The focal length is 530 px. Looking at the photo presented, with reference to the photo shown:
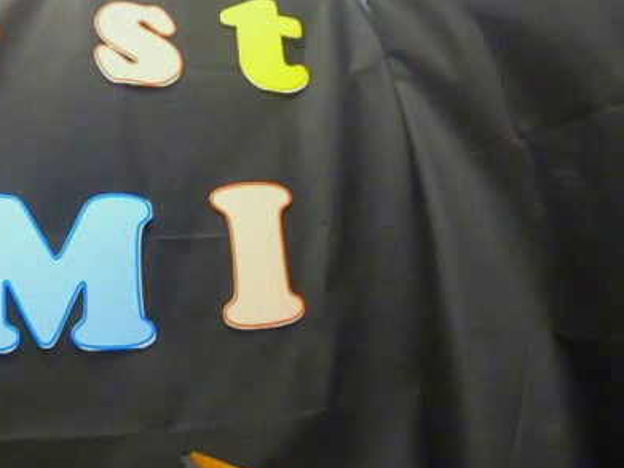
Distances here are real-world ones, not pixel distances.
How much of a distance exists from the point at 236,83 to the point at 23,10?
49.8cm

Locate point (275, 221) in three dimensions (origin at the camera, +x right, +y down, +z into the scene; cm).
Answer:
(-7.3, -2.7, 101.9)

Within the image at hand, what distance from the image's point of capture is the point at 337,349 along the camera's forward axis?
1024 mm

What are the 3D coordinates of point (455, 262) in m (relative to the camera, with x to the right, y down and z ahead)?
(0.294, 0.057, 0.995)

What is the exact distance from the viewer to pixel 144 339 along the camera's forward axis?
0.83m

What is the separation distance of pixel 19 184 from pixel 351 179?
2.271ft

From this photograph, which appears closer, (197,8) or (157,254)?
(157,254)

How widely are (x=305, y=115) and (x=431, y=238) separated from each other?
0.41 meters

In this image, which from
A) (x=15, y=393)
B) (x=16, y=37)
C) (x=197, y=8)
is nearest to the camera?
(x=15, y=393)

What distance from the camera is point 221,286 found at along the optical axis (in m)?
0.93

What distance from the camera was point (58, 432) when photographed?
72.2 cm

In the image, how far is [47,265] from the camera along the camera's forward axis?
774mm

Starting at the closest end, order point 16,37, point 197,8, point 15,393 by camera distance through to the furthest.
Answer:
point 15,393 < point 16,37 < point 197,8

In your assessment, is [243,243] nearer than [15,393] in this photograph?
No

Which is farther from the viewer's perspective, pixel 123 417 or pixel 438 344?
pixel 438 344

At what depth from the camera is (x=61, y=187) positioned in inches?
32.37

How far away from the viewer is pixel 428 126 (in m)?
1.13

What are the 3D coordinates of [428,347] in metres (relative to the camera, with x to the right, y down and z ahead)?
(0.250, 0.236, 0.995)

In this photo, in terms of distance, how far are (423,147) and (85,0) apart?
0.82 meters

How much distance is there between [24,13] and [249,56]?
51.4 cm

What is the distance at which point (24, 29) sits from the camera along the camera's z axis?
0.87 m

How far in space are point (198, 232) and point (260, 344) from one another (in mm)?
261

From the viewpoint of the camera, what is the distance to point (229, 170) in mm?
1008
